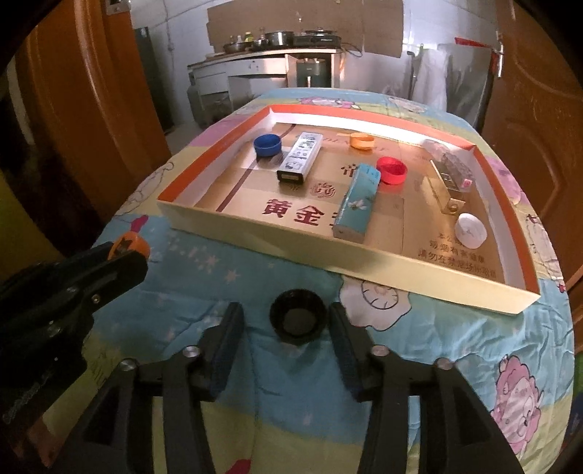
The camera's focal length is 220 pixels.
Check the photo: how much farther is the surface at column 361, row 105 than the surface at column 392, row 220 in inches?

7.8 inches

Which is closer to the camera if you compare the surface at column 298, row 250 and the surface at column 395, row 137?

The surface at column 298, row 250

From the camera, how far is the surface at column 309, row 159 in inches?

7.7 inches

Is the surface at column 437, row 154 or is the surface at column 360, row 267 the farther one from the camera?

The surface at column 437, row 154

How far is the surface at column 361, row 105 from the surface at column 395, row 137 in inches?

6.9 inches

